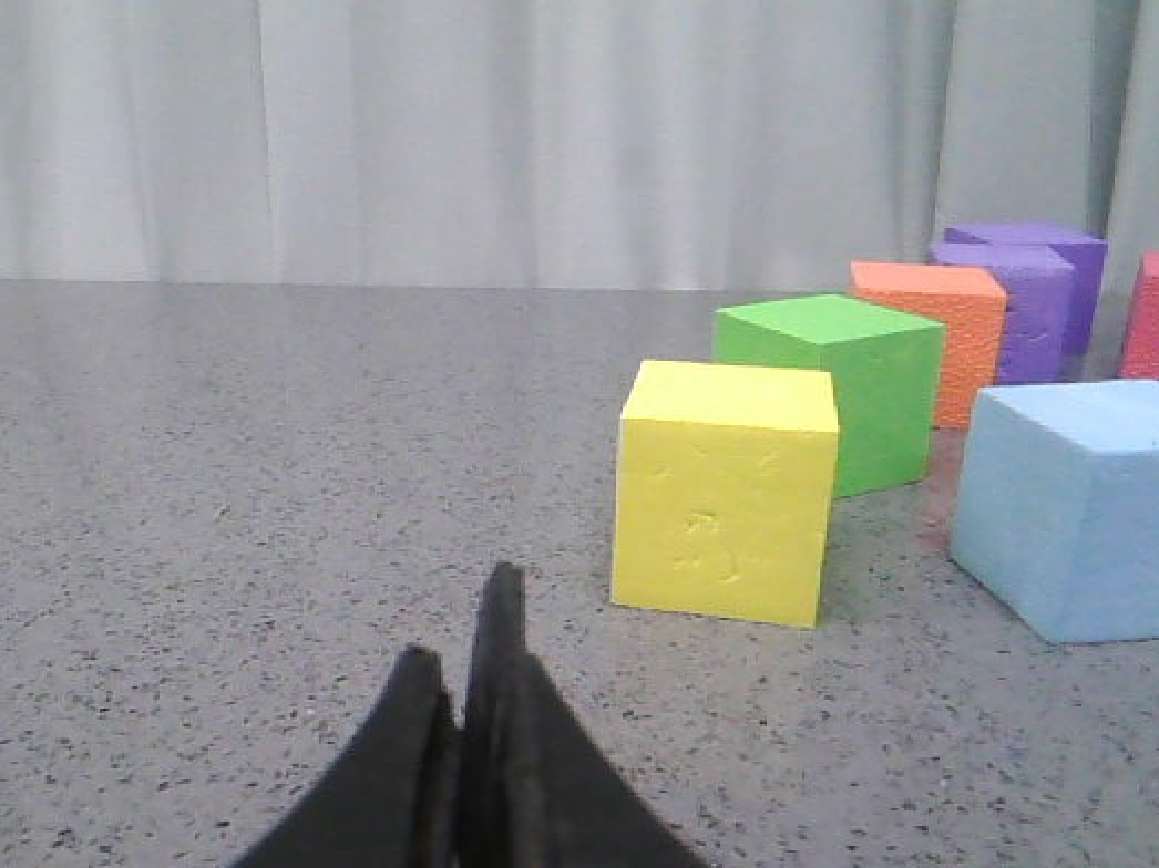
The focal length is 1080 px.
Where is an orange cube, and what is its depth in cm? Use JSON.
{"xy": [958, 297], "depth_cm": 45.9}
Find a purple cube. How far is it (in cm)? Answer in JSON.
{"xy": [1038, 277], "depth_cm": 50.9}
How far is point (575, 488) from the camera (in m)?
0.421
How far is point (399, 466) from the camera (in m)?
0.444
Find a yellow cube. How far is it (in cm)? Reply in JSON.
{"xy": [727, 455], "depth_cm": 30.6}
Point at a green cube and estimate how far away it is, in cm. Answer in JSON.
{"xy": [880, 353], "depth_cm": 39.4}
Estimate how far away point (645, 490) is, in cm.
31.6
